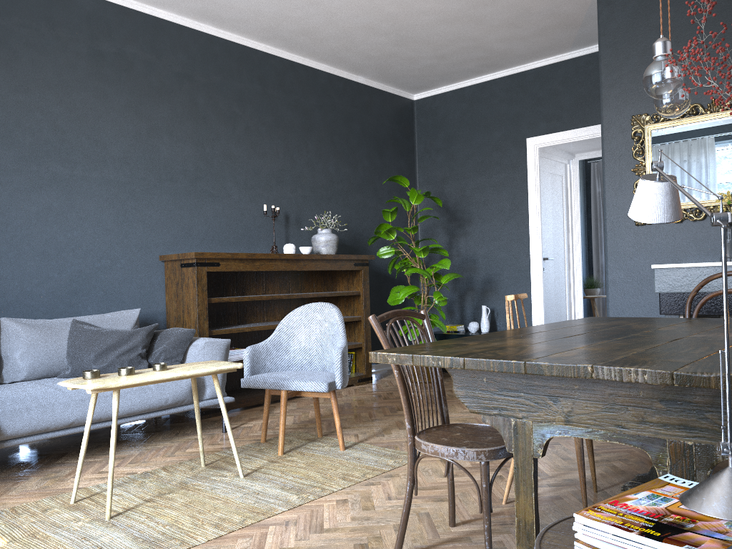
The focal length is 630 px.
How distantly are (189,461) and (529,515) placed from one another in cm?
220

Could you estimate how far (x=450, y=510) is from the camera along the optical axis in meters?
2.34

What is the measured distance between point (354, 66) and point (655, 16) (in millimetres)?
2728

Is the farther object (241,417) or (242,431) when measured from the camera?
(241,417)

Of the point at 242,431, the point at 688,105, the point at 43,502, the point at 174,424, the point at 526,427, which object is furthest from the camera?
the point at 174,424

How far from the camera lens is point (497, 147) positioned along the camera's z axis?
6436 mm

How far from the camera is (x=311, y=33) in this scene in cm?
525

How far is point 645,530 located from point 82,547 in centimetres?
203

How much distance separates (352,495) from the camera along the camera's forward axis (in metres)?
2.75

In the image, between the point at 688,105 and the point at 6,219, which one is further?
the point at 6,219

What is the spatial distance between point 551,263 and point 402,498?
4346mm

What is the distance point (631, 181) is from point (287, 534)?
346cm

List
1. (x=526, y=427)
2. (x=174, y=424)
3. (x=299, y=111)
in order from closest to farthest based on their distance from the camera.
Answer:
(x=526, y=427), (x=174, y=424), (x=299, y=111)

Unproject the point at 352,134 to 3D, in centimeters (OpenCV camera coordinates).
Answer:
(-13, -150, 632)

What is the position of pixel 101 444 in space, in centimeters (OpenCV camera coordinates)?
(-158, 96, 380)

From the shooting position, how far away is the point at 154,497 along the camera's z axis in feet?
9.17

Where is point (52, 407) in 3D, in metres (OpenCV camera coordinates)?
(-1.57, 0.62, 3.18)

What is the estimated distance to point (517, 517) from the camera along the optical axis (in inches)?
66.5

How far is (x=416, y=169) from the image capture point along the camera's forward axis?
7.10 metres

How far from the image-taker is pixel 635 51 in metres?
4.44

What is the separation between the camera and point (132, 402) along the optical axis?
11.4 ft

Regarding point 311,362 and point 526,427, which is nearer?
point 526,427

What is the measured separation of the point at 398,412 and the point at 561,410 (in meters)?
2.94
